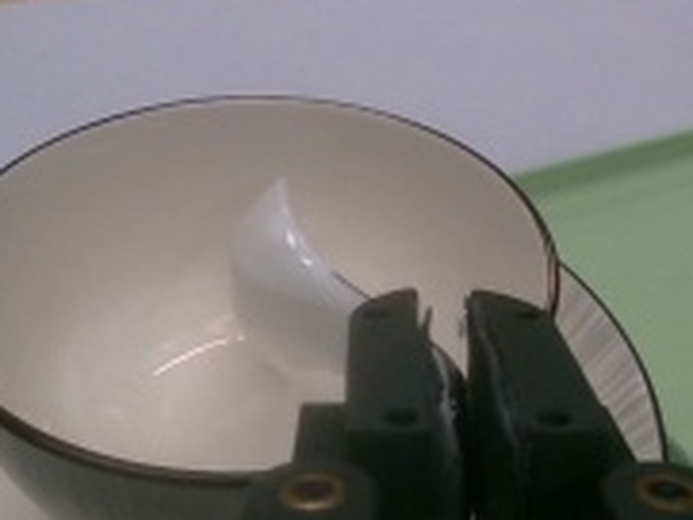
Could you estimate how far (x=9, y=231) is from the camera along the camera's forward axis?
0.167 meters

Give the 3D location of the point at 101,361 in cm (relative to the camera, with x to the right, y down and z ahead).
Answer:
(-5.5, 2.3, 18.7)

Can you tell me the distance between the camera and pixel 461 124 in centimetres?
33.9

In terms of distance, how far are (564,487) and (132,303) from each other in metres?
0.138

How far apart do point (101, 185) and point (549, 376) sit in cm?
13.0

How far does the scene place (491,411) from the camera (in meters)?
0.085

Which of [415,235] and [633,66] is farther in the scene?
[633,66]

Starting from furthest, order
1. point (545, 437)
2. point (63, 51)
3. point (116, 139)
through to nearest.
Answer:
point (63, 51), point (116, 139), point (545, 437)

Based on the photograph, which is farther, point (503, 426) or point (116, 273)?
point (116, 273)

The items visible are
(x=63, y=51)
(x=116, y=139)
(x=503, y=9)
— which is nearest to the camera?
(x=116, y=139)

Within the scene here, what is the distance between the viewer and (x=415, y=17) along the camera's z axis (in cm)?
41.8

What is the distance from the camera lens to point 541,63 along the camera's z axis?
1.272 feet

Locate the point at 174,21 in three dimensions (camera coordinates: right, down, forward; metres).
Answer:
(-0.081, -0.113, 0.399)

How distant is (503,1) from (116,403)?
1.093ft

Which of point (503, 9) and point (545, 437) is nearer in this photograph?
point (545, 437)

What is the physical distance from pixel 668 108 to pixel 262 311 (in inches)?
9.79

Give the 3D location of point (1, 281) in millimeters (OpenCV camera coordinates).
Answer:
(-67, 4, 163)

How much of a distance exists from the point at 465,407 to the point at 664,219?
221mm

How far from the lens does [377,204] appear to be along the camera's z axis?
19.8 centimetres

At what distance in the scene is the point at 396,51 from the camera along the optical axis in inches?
15.20

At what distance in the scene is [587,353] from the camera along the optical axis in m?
0.200

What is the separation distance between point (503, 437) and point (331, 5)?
0.373 m

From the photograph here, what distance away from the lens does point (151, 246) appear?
0.195m
